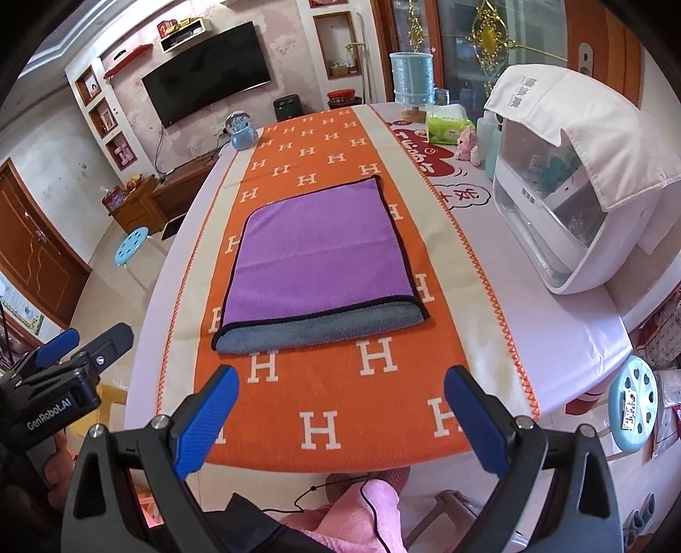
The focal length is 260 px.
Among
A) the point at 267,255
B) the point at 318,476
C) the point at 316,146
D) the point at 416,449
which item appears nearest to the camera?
the point at 416,449

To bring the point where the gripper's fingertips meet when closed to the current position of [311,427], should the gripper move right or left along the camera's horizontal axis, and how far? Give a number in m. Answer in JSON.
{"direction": "left", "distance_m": 0.036}

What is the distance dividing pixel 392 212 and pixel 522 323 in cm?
29.2

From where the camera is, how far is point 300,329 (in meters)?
0.337

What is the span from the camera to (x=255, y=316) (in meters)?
0.366

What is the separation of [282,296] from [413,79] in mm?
747

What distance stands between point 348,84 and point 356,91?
0.300 ft

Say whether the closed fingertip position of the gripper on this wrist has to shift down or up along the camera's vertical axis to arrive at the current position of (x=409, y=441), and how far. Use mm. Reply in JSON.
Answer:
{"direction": "down", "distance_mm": 126}

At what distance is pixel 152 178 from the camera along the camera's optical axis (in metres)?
1.882

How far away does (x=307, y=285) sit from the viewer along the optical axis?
385mm

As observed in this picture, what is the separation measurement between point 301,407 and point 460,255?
1.031 ft

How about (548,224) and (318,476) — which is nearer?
(548,224)

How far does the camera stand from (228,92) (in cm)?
156.0

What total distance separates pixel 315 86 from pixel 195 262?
2.081m

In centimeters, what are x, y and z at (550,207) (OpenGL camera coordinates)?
(27.3, 11.1, -24.6)

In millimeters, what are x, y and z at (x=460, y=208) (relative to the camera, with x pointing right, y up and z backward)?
(222, 157, -434)

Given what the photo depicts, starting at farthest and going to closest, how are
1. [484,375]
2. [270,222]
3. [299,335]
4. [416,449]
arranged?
[270,222] → [299,335] → [484,375] → [416,449]

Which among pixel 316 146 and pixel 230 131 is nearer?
pixel 316 146

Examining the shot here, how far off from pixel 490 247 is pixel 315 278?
287mm

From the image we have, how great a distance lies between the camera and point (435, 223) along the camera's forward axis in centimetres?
41.8

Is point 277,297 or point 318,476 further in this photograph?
point 318,476

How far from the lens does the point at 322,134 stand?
73.6cm

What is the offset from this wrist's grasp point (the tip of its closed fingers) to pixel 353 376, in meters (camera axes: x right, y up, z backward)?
(0.012, -0.064, -0.170)

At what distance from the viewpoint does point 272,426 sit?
27.7 cm

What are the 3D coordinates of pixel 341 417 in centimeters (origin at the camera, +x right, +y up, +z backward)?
(0.0, -14.3, -27.2)

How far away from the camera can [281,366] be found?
0.321 m

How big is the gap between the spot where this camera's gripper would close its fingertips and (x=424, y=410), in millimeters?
186
